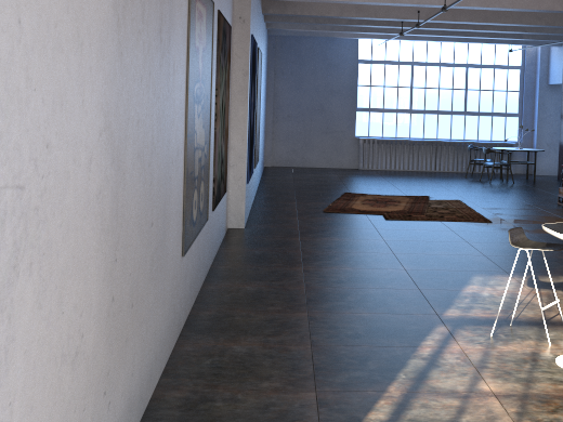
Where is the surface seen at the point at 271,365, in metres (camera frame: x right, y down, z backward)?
(-0.06, 1.03, -6.50)

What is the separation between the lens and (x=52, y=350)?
3.23 metres

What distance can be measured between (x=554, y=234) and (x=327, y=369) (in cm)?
178

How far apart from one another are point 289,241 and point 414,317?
432 centimetres

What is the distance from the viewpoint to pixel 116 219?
14.2 ft

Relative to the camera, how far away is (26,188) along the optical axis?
111 inches

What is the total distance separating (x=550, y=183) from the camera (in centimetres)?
2305

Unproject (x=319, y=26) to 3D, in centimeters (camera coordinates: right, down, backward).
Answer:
(90, -433, -2232)

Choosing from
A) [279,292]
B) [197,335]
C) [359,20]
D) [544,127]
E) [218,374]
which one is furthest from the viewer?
[544,127]

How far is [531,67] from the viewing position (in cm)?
2592

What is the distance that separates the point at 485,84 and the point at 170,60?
832 inches

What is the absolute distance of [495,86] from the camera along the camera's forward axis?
26.1 m

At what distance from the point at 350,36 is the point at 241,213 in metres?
12.1

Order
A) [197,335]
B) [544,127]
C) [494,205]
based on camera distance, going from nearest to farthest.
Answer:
[197,335] < [494,205] < [544,127]

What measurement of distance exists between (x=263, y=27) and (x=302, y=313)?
1291 centimetres

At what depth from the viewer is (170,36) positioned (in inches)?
238

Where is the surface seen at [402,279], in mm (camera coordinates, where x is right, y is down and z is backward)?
(1228, 697, -9718)

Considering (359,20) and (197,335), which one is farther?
(359,20)

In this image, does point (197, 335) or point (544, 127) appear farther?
point (544, 127)

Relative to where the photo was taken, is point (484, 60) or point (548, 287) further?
point (484, 60)

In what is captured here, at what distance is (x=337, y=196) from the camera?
18.3 m

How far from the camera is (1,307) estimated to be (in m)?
2.63

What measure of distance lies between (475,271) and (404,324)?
111 inches
